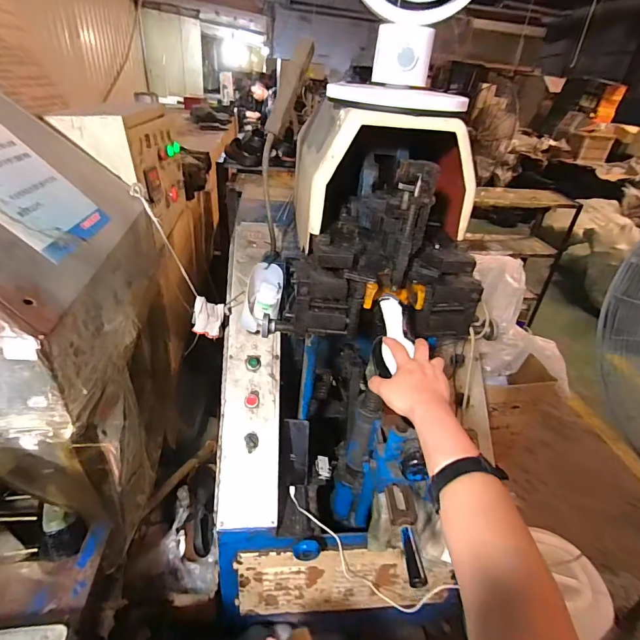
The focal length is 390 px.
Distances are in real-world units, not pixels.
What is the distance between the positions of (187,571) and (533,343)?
1243 millimetres

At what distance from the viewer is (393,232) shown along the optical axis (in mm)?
695

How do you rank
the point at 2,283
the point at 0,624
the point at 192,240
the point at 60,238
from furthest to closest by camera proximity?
the point at 192,240
the point at 0,624
the point at 60,238
the point at 2,283

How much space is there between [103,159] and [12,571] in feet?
2.569

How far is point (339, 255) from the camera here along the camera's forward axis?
0.694 meters

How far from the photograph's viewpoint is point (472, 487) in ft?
1.299

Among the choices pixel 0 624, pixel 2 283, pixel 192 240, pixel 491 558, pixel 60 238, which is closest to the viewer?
pixel 491 558

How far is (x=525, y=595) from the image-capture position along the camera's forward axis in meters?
0.308

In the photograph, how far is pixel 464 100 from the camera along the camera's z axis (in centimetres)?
70.0

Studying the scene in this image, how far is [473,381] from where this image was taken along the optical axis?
3.261 ft

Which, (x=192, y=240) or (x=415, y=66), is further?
(x=192, y=240)

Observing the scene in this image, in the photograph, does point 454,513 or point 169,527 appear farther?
point 169,527

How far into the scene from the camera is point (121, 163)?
80.9cm

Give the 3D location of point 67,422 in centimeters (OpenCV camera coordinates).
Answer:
(-33.3, 13.5, 51.5)

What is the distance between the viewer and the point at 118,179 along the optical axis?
2.590 feet

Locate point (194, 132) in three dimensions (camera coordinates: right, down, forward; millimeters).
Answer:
(-819, -1223, 2543)

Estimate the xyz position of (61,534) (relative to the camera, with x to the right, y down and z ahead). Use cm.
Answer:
(-44.9, 37.3, 67.9)

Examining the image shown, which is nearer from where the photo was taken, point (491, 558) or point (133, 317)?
point (491, 558)

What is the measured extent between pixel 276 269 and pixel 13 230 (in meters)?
0.502

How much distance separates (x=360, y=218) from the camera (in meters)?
0.821

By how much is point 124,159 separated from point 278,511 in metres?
0.811

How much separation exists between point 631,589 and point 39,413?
1.900 metres

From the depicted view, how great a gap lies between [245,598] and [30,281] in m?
0.920
